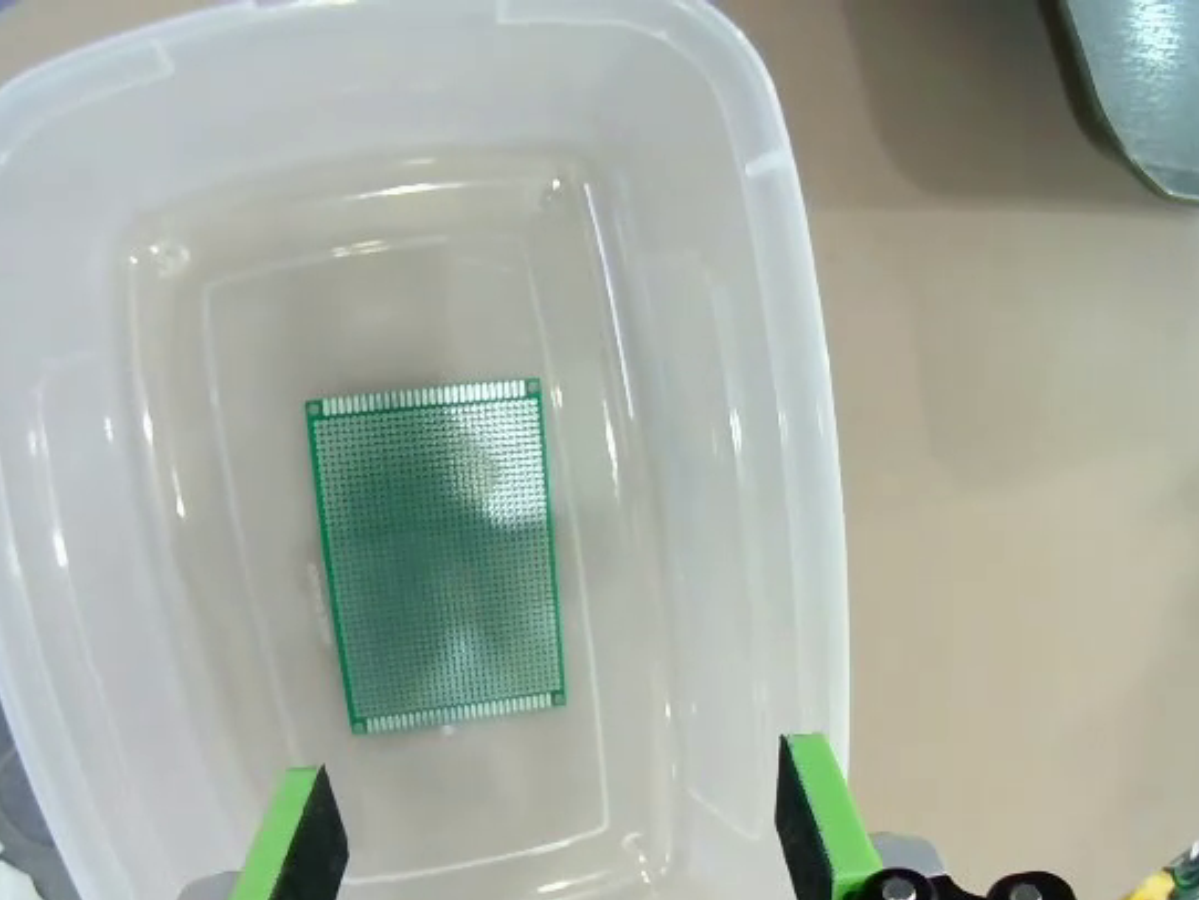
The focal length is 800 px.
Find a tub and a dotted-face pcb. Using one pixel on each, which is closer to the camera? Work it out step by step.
Tub: at (804, 396), depth ≈ 18.8 cm
Dotted-face pcb: at (439, 553), depth ≈ 28.1 cm
Compare the depths: 18.8 < 28.1
Closer to the camera: tub
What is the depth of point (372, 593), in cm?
27.9
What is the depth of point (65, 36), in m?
0.222
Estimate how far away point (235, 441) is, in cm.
26.2
